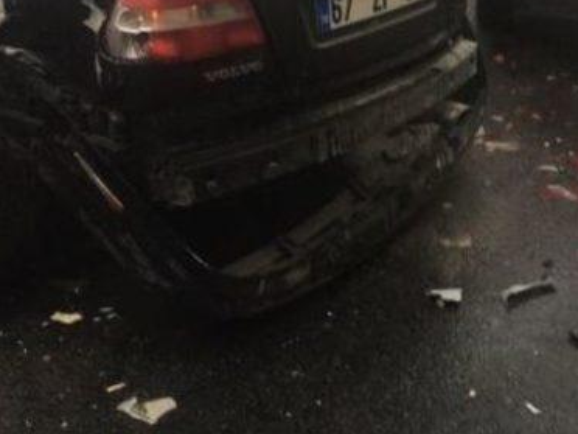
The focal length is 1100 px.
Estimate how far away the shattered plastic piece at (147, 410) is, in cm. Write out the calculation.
Edge pixels: (116, 408), (178, 408)
Physical size ~ 16.5 cm
Apparent size = 178 - 116 = 62 px
Depth = focal length * physical size / apparent size = 1100 * 16.5 / 62 = 292.7 cm
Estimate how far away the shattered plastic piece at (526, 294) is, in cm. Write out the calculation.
Edge pixels: (502, 301), (553, 282)
Physical size ~ 17.6 cm
Apparent size = sqrt((553 - 502)**2 + (301 - 282)**2) = 54 px
Depth = focal length * physical size / apparent size = 1100 * 17.6 / 54 = 358.5 cm
